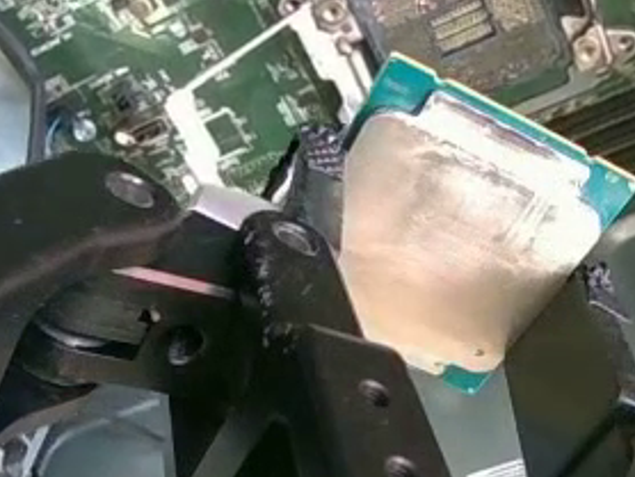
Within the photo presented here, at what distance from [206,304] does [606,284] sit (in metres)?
0.073

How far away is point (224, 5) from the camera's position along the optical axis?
0.302 m

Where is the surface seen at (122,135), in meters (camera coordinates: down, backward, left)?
(-0.034, -0.317, 0.066)

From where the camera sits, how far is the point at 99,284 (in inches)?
3.99

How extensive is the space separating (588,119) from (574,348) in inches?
7.42

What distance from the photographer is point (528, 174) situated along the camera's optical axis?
138 mm

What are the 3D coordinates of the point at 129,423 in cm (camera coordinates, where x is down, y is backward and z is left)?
(7.7, -37.9, 7.8)

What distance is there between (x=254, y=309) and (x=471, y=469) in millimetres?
183

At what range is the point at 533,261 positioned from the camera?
0.145m

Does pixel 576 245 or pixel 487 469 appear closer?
pixel 576 245

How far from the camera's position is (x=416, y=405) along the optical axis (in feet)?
0.290

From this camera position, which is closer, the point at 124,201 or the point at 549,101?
the point at 124,201

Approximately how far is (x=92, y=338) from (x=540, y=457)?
6.9 centimetres

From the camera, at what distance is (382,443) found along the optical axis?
0.080m

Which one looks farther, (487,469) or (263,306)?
(487,469)

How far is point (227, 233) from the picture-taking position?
119 millimetres

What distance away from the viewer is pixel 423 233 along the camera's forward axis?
5.68 inches

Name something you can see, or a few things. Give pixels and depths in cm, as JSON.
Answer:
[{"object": "cpu", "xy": [469, 227], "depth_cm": 14.3}]
